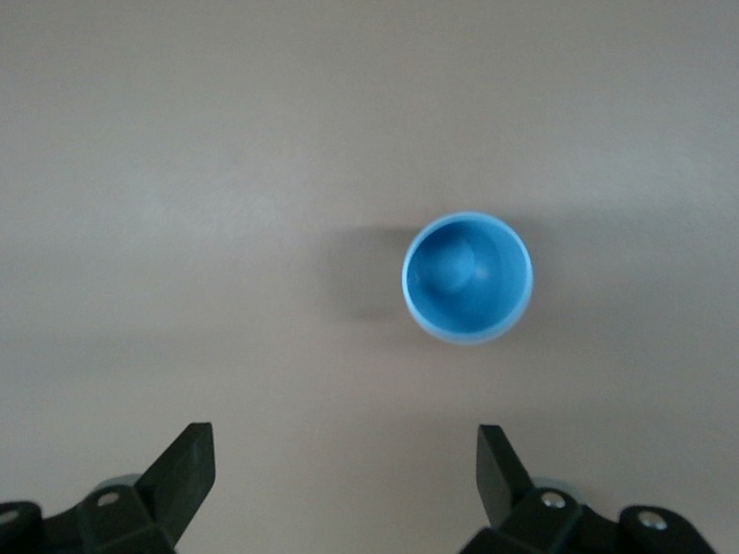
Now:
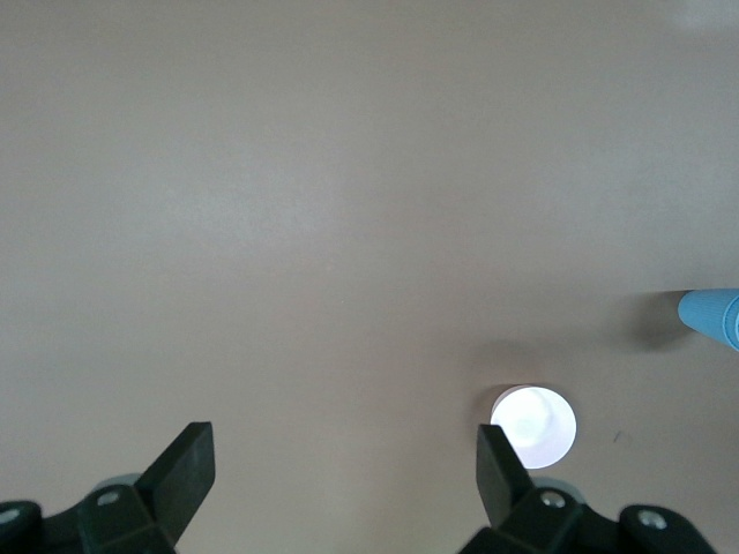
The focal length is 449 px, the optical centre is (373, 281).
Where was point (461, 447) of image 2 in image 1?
out of view
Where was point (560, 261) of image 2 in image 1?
[672, 375]
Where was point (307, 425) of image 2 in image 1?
out of view
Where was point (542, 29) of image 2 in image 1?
out of view
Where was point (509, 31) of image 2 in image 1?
out of view
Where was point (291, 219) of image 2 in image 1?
[226, 311]
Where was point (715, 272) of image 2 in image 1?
out of view
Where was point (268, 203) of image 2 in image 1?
[185, 284]
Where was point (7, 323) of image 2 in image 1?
out of view
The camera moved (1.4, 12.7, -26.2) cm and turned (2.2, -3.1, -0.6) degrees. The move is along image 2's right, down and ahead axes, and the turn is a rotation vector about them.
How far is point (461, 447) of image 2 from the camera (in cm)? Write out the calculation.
Same point in image 1: out of view, so can't triangulate
Estimated depth ≈ 66.2 cm
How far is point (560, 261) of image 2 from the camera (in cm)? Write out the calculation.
Same point in image 1: (672, 375)
Lens distortion: small
With the camera's turn undone = (672, 375) rotated by (-2.2, 3.1, 0.6) degrees = (710, 401)
Parallax in x = 710 - 560 = 150 px
Pixels from centre = 710 - 373 = 337 px
Depth = (focal length × move right - pixels from centre × move ahead) / parallax = (449 × 1.4 - 337 × (-26.2)) / 150 = (628.6 - (-8829.4)) / 150 = 9458 / 150 = 63.1 cm
